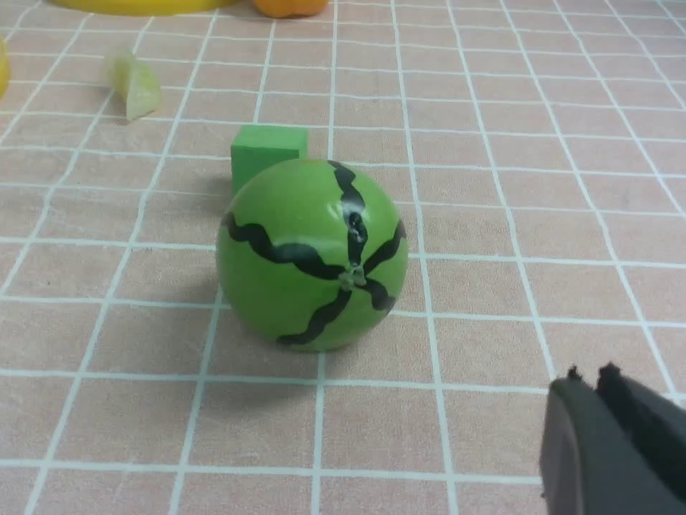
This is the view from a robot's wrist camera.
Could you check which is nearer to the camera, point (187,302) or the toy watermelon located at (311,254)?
The toy watermelon located at (311,254).

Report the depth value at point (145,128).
~40.0 cm.

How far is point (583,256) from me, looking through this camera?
~33.3 cm.

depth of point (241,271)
~23.7 cm.

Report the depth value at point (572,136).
~41.8 cm.

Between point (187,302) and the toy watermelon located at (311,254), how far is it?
~9.3 cm.

